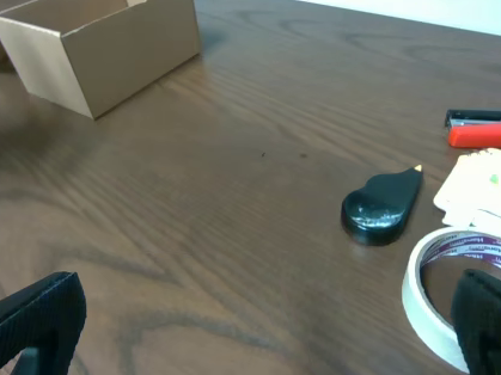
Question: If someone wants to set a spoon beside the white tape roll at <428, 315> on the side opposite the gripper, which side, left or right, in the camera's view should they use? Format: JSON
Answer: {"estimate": "right"}

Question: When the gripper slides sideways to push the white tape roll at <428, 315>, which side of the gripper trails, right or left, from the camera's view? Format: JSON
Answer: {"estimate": "left"}

